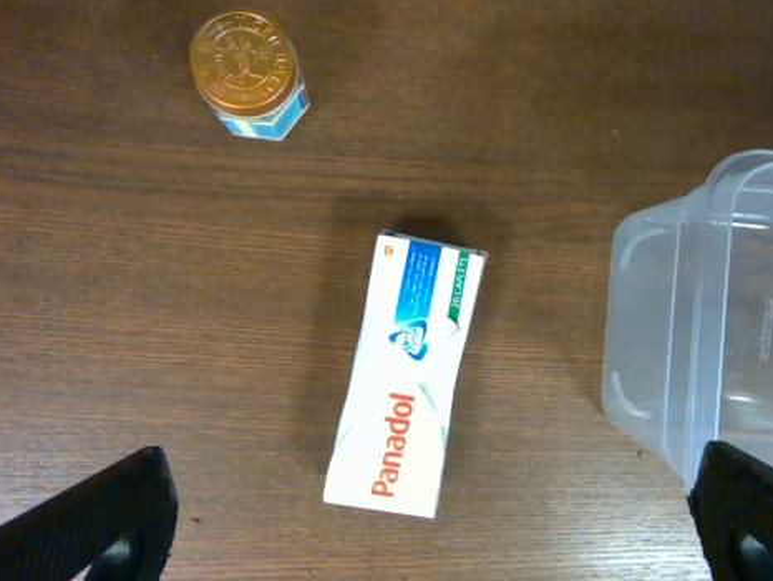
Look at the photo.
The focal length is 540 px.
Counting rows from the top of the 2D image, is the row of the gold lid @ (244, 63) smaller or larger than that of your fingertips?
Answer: The row number is smaller for the gold lid @ (244, 63).
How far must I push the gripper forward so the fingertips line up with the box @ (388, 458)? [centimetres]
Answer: Along the tool axis, the box @ (388, 458) sits beyond the tool tip by 10.6 centimetres.
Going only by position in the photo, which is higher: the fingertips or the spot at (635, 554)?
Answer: The fingertips are higher in the photo.
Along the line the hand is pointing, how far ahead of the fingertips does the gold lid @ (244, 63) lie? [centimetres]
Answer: Along the tool axis, the gold lid @ (244, 63) sits beyond the tool tip by 15.2 centimetres.
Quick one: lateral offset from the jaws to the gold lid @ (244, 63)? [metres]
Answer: I need to move sideways to line up with the gold lid @ (244, 63), and the move is 0.075 metres to the left.
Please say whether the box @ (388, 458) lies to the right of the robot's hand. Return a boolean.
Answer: False
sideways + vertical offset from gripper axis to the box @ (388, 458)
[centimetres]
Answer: To line the gripper up with the box @ (388, 458) in its own frame, it should move 2.2 centimetres to the left and 10.0 centimetres down.
